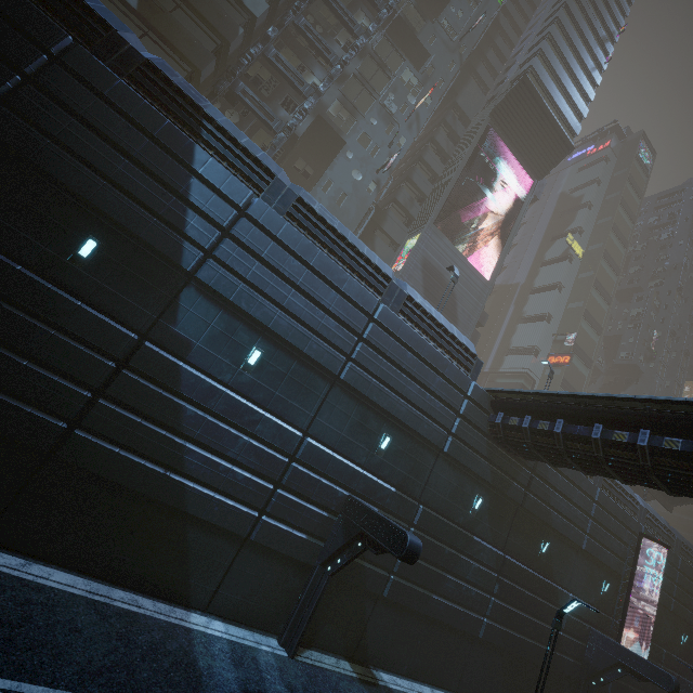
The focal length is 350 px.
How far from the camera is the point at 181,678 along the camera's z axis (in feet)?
25.3

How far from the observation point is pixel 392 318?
14.1 metres

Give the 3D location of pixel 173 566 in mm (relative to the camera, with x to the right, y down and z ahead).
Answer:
(-5058, 6454, 10148)

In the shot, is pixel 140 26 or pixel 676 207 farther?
pixel 676 207

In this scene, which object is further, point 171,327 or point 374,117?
point 374,117

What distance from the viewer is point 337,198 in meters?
27.8

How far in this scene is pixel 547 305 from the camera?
52.8 m

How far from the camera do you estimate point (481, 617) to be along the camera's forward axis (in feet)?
50.8

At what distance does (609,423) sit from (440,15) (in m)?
42.3

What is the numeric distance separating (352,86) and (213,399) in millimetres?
30481

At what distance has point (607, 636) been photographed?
19984 mm

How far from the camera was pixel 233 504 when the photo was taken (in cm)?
1084

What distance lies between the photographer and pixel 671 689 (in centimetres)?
1585

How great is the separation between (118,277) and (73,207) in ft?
7.04

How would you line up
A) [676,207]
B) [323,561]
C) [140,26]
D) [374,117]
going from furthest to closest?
[676,207] > [374,117] > [140,26] > [323,561]

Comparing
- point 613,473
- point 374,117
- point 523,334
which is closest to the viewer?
point 613,473

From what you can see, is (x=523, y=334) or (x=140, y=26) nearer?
(x=140, y=26)

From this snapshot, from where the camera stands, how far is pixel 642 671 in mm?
16812

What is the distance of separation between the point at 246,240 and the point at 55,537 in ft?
32.0

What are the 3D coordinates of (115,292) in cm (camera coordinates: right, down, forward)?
(-659, -153, 988)

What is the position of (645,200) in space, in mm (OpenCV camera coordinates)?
(66047, -32128, 76438)

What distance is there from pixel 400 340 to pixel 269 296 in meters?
5.66

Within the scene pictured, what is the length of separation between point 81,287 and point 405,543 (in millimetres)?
11338
